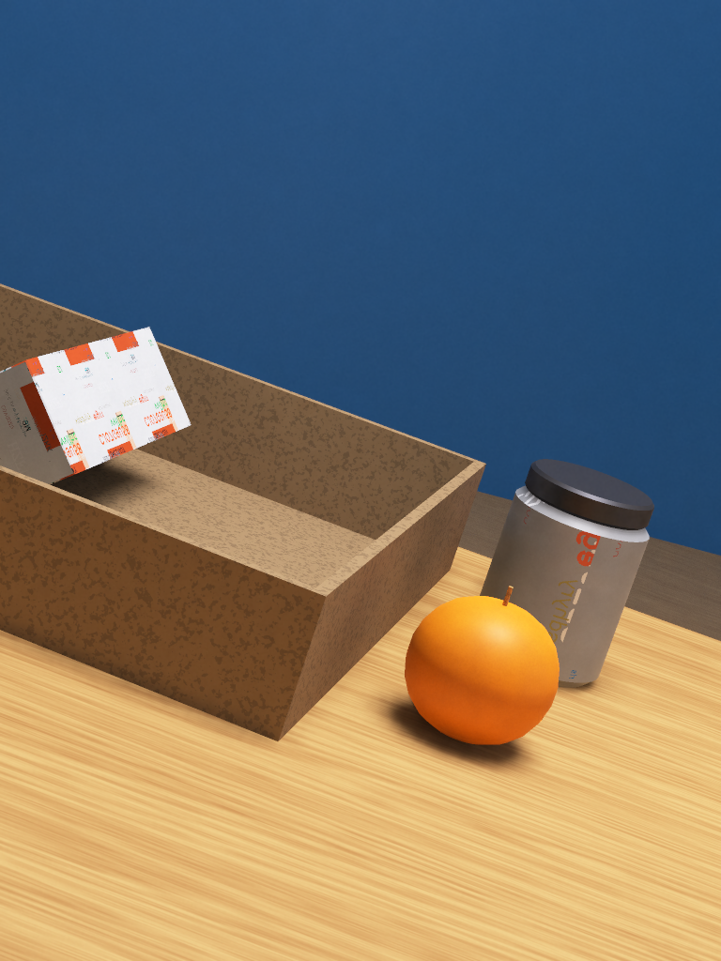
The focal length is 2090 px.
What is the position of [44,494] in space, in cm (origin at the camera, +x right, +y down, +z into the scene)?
(-15.0, 0.6, 99.0)

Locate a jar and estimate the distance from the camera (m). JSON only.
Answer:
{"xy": [572, 558], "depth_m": 1.170}

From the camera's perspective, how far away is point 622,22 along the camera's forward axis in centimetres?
429.6

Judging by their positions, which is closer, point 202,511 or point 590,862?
point 590,862

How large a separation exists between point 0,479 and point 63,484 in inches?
10.58

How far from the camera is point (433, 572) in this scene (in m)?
1.29

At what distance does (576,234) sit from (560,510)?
3.30m

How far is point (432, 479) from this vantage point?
1350mm

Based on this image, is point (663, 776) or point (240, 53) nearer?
point (663, 776)

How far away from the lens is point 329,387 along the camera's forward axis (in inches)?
173.92

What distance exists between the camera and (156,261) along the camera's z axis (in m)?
4.28

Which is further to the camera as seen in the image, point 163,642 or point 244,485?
point 244,485

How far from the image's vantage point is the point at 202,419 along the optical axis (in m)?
1.38

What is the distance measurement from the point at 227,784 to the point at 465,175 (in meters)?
3.51

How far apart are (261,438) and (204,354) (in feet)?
9.83

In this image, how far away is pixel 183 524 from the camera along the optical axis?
1263 millimetres

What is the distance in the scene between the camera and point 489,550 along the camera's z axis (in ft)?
13.42

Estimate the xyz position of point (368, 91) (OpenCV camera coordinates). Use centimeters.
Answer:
(1.6, -79.1, 424.8)
